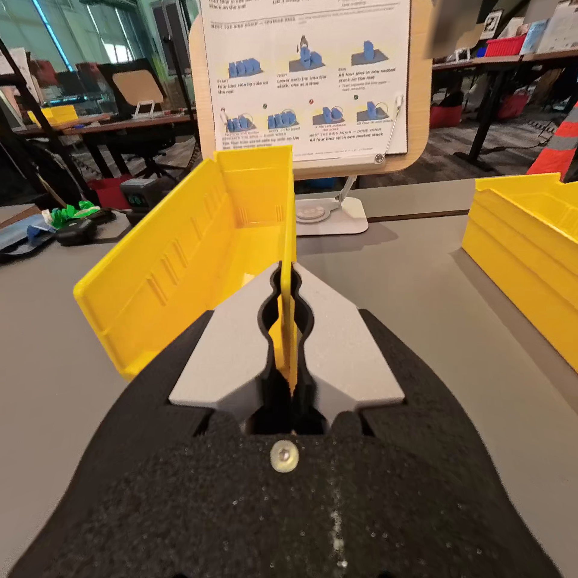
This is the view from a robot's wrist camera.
Q: farther from camera: the stand near column 331, row 215 or the instruction board near column 306, row 78?
A: The stand
Q: Which one is closer to the lens, the surface at column 5, row 175 or the surface at column 59, row 124, in this image?
A: The surface at column 5, row 175
Q: Please estimate how far the stand near column 331, row 215 lies from the instruction board near column 306, row 78.
A: 22.7 centimeters
Q: What is the Euclidean distance between the surface at column 416, row 416 and the surface at column 412, row 220?
A: 48.8 centimeters
Q: Who's closer to the camera, the surface at column 573, row 577 or the surface at column 69, row 254?
A: The surface at column 573, row 577
